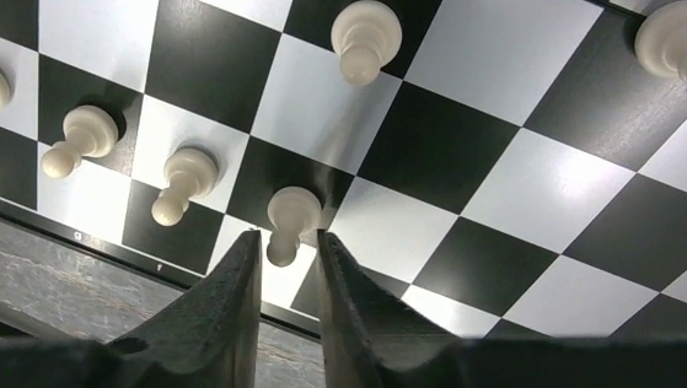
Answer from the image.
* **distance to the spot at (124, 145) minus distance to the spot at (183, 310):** 6.4 centimeters
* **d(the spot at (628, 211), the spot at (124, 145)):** 14.1 centimeters
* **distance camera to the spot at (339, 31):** 11.9 centimeters
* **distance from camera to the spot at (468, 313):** 17.7 centimeters
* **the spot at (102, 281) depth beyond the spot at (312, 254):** 5.0 centimeters
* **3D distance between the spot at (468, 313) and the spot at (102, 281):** 15.0 centimeters
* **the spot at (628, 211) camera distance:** 14.6 centimeters
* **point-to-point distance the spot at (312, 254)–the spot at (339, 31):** 7.6 centimeters
